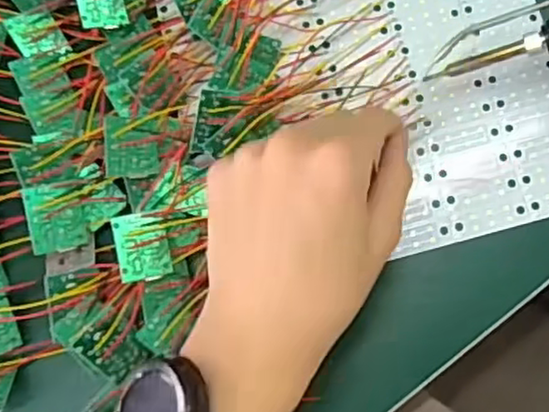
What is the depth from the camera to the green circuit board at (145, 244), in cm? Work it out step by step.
Opposite edges: (136, 213), (148, 281)
Physical size across the view ≈ 3.6 cm
Size in pixels = sqrt((148 - 136)^2 + (281 - 213)^2) = 69 px
Focal length ≈ 650 px
Depth = focal length * physical size / size in pixels = 650 * 3.6 / 69 = 33.9 cm
